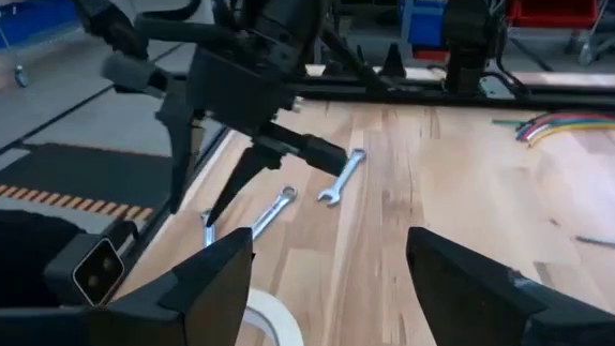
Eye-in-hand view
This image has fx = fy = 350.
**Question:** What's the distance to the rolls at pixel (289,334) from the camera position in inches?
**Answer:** 9.5 in

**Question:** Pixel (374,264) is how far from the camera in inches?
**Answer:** 12.4 in

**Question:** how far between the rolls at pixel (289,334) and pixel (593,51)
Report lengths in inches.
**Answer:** 148.8 in

